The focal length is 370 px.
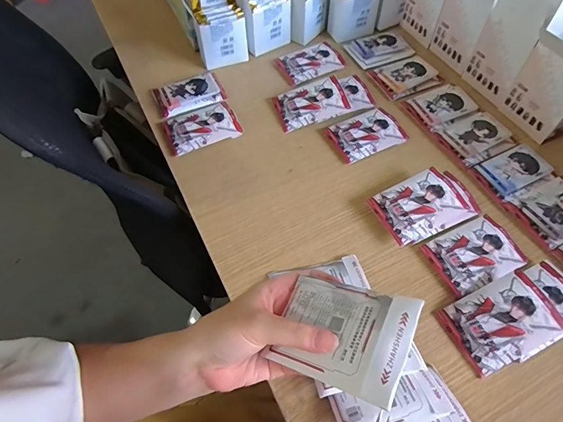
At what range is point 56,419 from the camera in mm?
274

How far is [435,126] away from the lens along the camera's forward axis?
0.544 m

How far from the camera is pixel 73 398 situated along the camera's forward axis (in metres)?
0.293

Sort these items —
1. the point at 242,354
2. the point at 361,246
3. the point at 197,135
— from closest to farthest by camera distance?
the point at 242,354, the point at 361,246, the point at 197,135

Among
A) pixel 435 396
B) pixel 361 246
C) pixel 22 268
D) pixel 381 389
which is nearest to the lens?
pixel 381 389

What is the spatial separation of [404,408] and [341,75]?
0.493 meters

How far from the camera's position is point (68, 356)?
0.304 m

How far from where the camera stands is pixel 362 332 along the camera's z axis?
244mm

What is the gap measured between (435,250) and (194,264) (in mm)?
429

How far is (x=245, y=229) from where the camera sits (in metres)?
0.459

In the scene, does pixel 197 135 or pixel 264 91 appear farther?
pixel 264 91

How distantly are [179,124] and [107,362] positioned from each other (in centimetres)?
35.4

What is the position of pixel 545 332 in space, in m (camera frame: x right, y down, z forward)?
(0.264, 0.122, 0.359)

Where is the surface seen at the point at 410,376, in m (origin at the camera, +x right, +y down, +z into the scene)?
(0.122, 0.158, 0.339)

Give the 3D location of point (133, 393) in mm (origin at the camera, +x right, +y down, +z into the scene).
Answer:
(-119, 146, 288)

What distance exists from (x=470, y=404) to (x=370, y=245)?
7.52 inches

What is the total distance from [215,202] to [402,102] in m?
0.335

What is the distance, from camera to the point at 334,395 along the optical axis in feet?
1.100

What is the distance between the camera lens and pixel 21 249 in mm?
1510

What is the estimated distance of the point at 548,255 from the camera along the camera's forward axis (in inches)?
16.90

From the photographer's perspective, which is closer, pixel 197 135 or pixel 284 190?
pixel 284 190

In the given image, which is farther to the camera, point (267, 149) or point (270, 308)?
point (267, 149)

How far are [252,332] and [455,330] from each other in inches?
9.45
